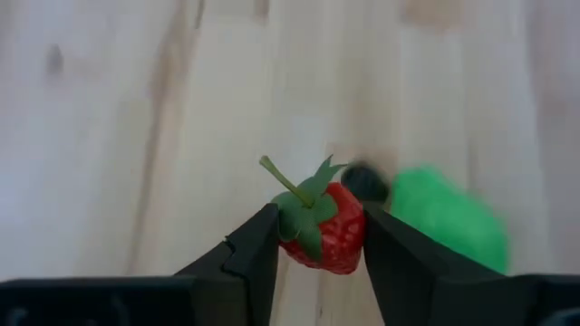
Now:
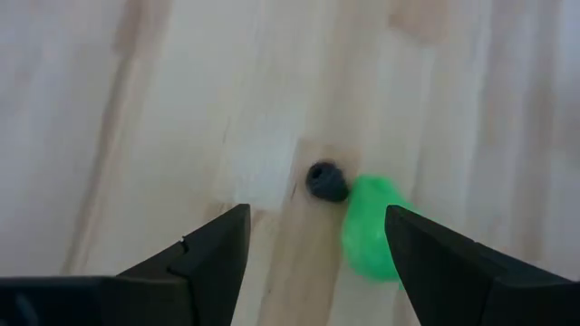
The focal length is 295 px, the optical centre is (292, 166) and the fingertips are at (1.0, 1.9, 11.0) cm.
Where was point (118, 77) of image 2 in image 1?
[153, 118]
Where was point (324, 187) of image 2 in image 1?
[361, 188]
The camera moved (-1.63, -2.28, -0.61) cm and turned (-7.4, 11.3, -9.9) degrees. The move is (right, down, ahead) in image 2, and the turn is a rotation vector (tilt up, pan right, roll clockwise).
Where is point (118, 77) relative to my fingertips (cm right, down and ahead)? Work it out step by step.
Match in image 1: (153, 118)
Lens distortion: small
Corrected for the turn = (153, 118) rotated by (7.4, -11.3, 9.9) degrees = (83, 36)
Disparity in y = 36 - 77 = -41 px
Pixels from centre = 36 - 166 = -130 px
Depth = (focal length * move down - pixels from centre * move ahead) / disparity = (295 * (-2.28) - (-130) * (-0.61)) / (-41) = (-672.6 - 79.3) / (-41) = -751.9 / (-41) = 18.3 cm
Right of the camera ≈ -11.0 cm
Down from the camera ≈ -5.6 cm
Offset = (right, down, depth) - fingertips = (-11.0, -5.6, 18.3) - (1.0, 1.9, 11.0) = (-12.0, -7.5, 7.3) cm
Between the fingers? no
